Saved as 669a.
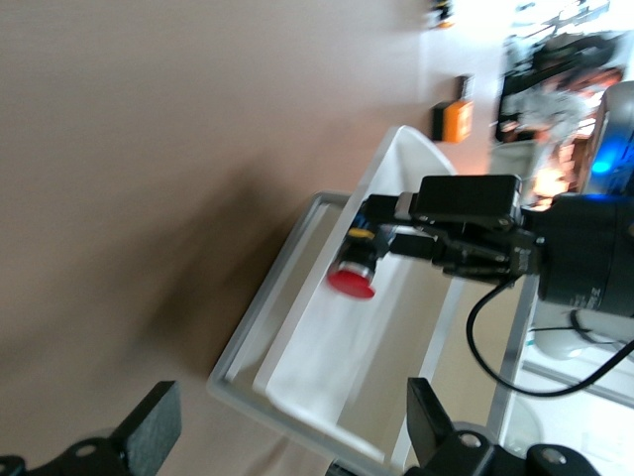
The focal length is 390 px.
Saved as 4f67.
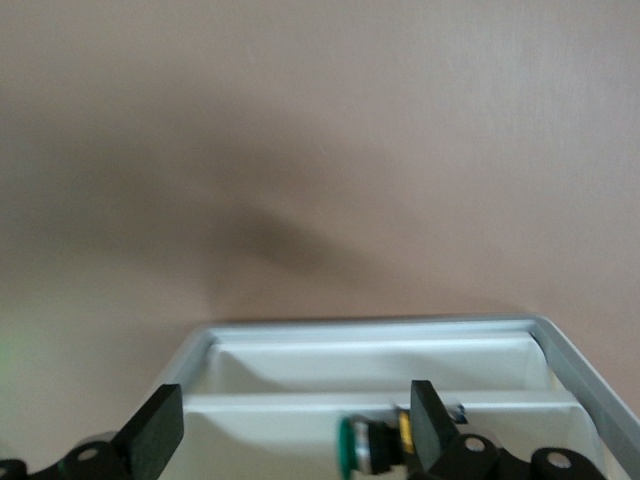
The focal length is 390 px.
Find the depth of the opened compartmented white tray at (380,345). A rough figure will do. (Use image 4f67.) 30cm from the camera.
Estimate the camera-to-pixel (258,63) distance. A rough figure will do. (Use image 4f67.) Looks like 26cm.
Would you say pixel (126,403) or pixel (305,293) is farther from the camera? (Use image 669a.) My answer is pixel (126,403).
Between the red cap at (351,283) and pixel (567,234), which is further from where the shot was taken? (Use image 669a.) The red cap at (351,283) sits farther back.
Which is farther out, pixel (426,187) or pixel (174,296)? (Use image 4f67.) It's pixel (174,296).
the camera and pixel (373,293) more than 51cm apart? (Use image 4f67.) No
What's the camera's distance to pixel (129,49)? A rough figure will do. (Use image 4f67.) Roughly 26cm from the viewpoint.
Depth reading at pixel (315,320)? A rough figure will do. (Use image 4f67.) About 33cm.
